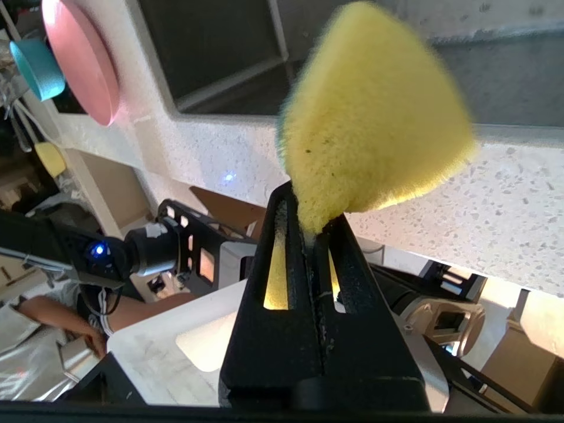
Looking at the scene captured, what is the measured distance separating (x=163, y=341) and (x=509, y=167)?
32.8 cm

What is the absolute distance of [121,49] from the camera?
505 millimetres

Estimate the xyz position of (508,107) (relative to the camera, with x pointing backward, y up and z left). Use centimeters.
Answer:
(-24.1, 6.6, -14.3)

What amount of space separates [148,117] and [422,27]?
0.380 metres

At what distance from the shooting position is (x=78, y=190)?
129.9 centimetres

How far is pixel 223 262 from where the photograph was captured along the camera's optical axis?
603mm

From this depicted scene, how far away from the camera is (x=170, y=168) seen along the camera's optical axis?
1.906ft

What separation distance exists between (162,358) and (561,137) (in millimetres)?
345

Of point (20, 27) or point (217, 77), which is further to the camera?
point (20, 27)

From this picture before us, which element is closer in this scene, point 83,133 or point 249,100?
point 249,100

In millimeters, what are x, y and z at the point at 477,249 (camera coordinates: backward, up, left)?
(-256, -26, -131)

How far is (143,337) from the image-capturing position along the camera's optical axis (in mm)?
369

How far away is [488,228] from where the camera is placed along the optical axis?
0.795 feet

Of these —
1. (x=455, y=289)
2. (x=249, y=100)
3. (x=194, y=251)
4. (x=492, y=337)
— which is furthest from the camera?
(x=492, y=337)

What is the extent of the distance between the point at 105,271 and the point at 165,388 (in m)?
0.337

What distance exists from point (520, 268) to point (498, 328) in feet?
4.106

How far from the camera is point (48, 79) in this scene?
2.297ft

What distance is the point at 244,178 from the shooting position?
0.432 m

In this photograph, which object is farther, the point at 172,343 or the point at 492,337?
the point at 492,337

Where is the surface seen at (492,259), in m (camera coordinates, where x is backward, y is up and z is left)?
(-0.251, -0.031, -0.137)

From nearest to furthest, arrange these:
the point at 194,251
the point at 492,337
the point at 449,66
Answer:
the point at 449,66 → the point at 194,251 → the point at 492,337

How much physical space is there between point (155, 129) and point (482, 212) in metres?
0.459

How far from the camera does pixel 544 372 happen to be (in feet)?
3.610
